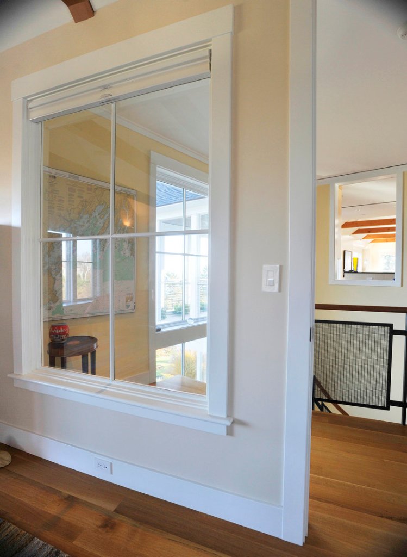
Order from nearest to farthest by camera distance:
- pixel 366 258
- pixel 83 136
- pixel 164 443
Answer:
pixel 164 443 < pixel 83 136 < pixel 366 258

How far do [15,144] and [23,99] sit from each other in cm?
29

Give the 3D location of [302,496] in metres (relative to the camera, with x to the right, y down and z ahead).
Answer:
(0.43, 0.94, 1.41)

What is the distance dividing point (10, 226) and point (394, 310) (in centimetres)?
289

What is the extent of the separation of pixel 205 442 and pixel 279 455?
1.18 feet

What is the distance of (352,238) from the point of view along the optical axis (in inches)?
337

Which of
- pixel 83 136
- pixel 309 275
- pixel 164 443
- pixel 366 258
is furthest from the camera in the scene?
pixel 366 258

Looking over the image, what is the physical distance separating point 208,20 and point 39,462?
8.64 feet

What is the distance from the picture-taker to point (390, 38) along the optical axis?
1.99 meters

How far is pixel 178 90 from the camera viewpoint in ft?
5.62

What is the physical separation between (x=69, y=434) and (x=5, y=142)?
1.94 meters

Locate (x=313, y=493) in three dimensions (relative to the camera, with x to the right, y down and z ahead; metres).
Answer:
(0.60, 1.17, 1.78)

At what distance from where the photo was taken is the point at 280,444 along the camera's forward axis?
145 cm

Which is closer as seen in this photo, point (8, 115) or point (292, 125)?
point (292, 125)

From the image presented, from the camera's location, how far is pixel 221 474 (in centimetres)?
157

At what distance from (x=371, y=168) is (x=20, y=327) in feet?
14.8

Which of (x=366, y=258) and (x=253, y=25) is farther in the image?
(x=366, y=258)

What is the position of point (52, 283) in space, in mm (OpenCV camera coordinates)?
(-995, 34, 2148)

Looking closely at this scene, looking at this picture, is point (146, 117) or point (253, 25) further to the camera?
point (146, 117)

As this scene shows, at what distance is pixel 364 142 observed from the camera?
11.7 feet

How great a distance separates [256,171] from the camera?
1.49 m

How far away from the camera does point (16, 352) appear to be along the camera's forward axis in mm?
2172

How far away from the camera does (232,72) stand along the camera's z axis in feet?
4.95
